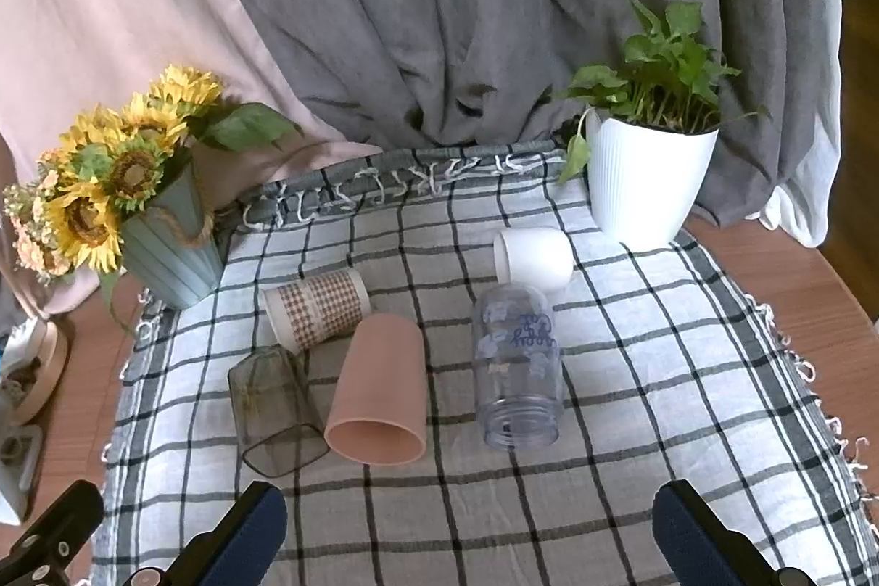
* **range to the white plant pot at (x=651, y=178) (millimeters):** 382
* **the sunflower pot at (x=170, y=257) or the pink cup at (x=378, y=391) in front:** pink cup
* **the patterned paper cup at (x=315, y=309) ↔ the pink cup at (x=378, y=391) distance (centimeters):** 12.1
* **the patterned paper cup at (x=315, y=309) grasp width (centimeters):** 6.0
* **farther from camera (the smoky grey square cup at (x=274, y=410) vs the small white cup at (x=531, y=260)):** small white cup
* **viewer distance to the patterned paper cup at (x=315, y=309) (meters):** 0.381
